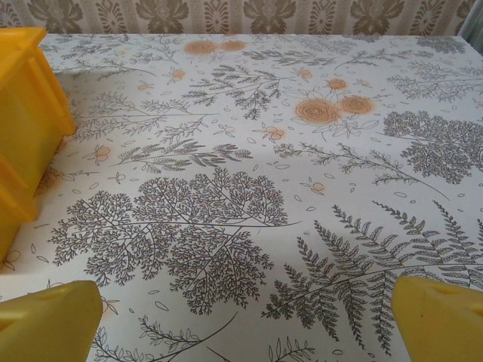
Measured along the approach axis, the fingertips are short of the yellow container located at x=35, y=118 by 142 mm.
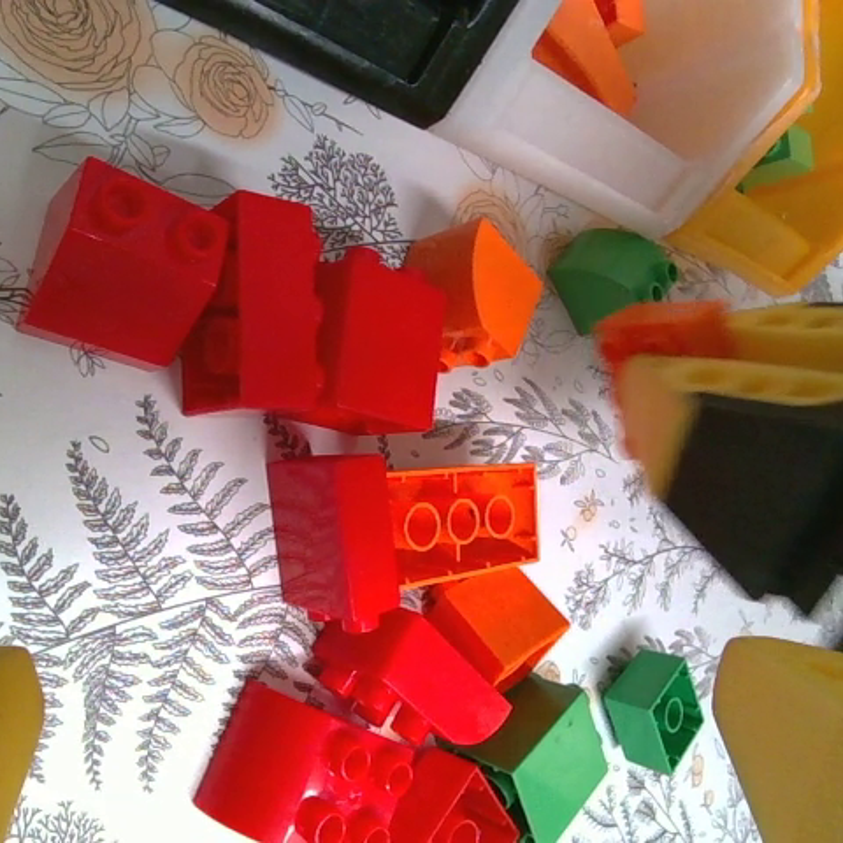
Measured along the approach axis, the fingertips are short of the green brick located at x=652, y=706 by 111 mm.
